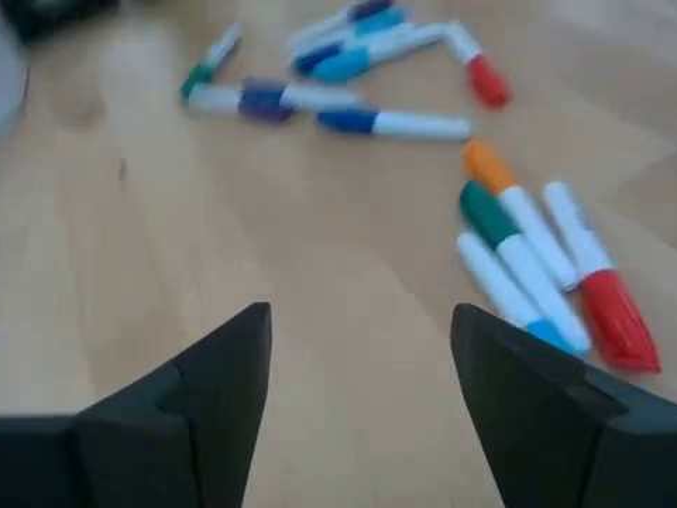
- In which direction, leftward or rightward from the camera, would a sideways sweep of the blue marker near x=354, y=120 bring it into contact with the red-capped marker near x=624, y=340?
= rightward
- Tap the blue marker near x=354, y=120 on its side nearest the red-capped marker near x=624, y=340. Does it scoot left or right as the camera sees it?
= left
